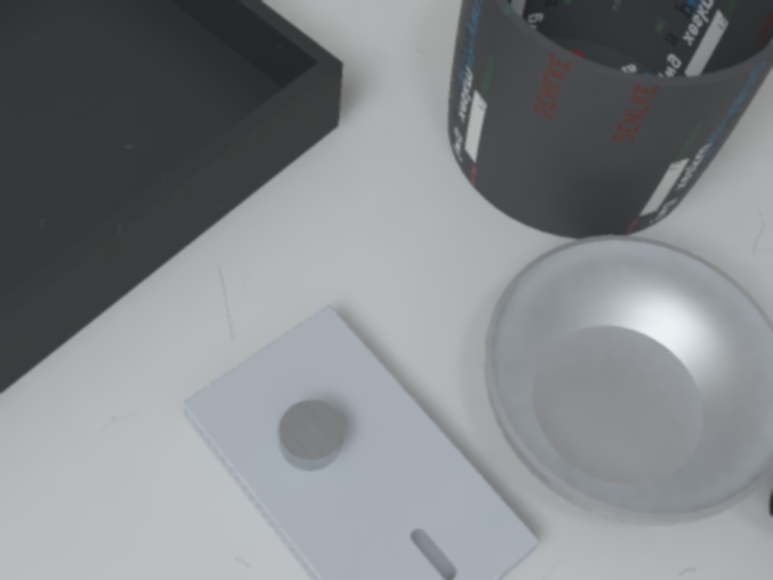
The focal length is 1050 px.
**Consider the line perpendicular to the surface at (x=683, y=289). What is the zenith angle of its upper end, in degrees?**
Approx. 58 degrees

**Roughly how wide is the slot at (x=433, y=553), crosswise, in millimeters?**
Approx. 5 millimetres

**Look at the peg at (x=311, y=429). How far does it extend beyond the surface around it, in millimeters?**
Approx. 10 millimetres

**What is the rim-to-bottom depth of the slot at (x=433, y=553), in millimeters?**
Approx. 6 millimetres

